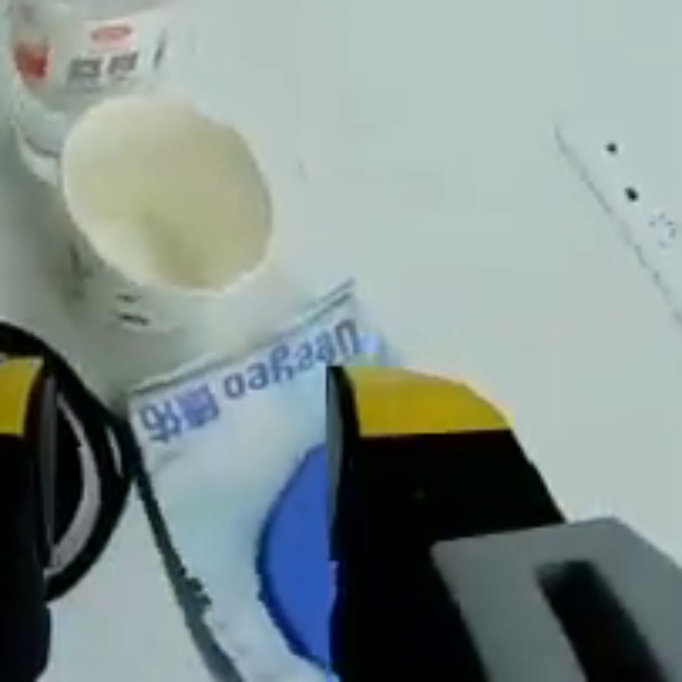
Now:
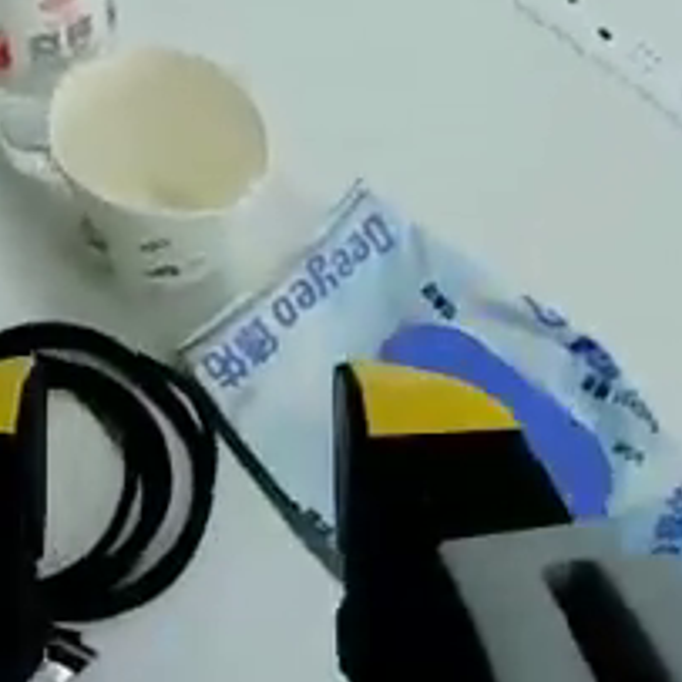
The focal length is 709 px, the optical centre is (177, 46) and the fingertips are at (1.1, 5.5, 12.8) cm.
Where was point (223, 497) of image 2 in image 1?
[117, 546]
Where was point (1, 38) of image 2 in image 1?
[43, 52]
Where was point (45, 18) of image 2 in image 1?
[92, 45]
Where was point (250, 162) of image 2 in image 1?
[248, 246]
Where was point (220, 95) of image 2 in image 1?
[238, 174]
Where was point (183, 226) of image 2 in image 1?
[163, 294]
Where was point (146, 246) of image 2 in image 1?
[122, 296]
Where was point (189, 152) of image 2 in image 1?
[192, 220]
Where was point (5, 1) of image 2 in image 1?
[57, 16]
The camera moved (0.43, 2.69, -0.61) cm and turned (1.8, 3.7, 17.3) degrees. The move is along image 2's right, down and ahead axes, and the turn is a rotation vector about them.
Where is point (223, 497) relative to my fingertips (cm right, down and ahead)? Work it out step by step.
Match in image 1: (117, 546)
Lens distortion: too large to triangulate
Depth by eye ≈ 20.9 cm
Right of the camera ≈ 1.6 cm
Down from the camera ≈ 15.6 cm
Offset = (right, down, depth) - fingertips = (1.6, 15.6, 20.9) - (1.1, 5.5, 12.8) = (0.5, 10.1, 8.1) cm
Is that point where the fingertips would close? no
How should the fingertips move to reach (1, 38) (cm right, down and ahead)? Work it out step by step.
Match in image 1: (43, 52)
Lens distortion: small
Without the rotation = (43, 52) rotated by (-1.8, -3.7, -17.3) degrees = (7, 121)
Parallax in y = 121 - 38 = 83 px
Pixels from centre = 121 - 46 = 75 px
Depth = (focal length * move down - pixels from centre * move ahead) / parallax = (709 * 2.69 - 75 * (-0.61)) / 83 = (1907.21 - (-45.75)) / 83 = 1952.96 / 83 = 23.5 cm
Right of the camera = (x - centre x) * depth / focal length = (1 - 177) * 23.5 / 709 = -5.8 cm
Down from the camera = (y - centre y) * depth / focal length = (38 - 46) * 23.5 / 709 = -0.3 cm
Offset = (right, down, depth) - fingertips = (-5.8, -0.3, 23.5) - (1.1, 5.5, 12.8) = (-6.9, -5.8, 10.7) cm
Is that point where the fingertips would close? no
